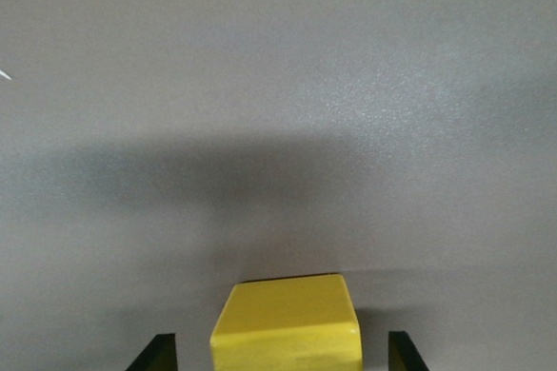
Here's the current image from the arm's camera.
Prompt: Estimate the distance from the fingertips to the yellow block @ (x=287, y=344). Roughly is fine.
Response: roughly 0.04m

